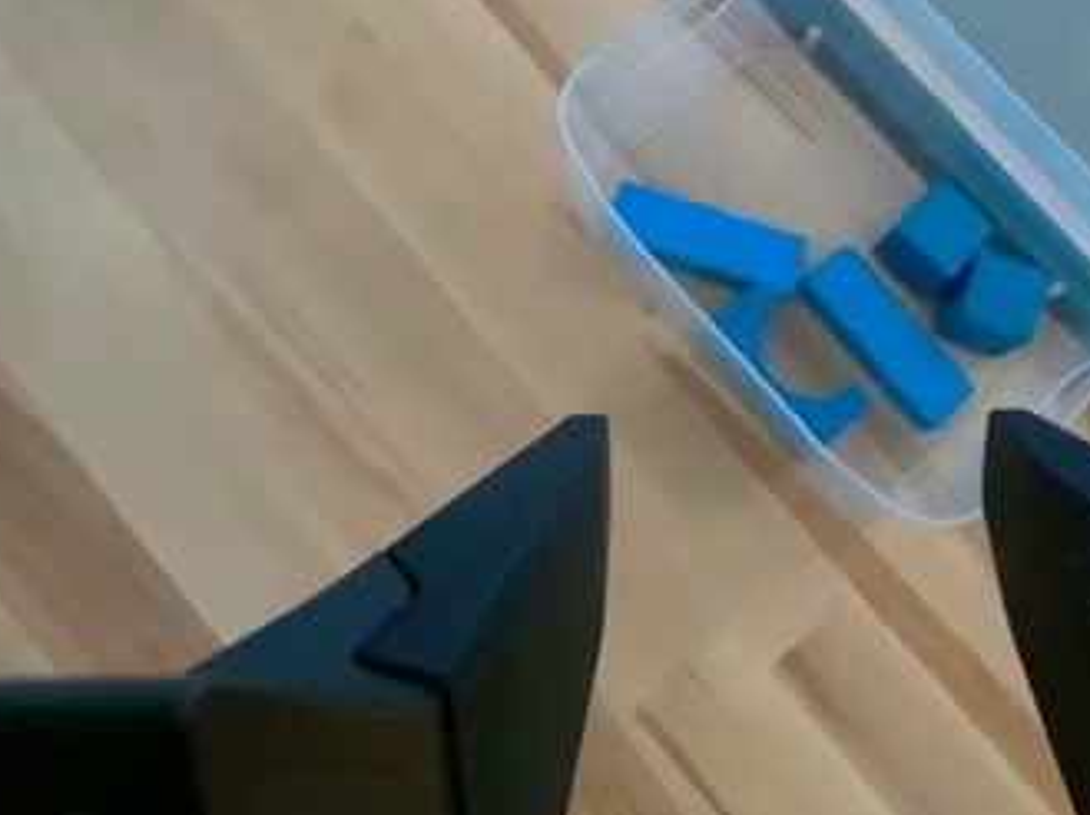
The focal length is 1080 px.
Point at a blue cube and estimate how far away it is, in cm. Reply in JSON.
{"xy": [935, 236], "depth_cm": 42.2}
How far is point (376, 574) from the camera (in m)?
0.072
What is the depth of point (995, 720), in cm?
39.9
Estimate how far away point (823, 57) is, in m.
0.467
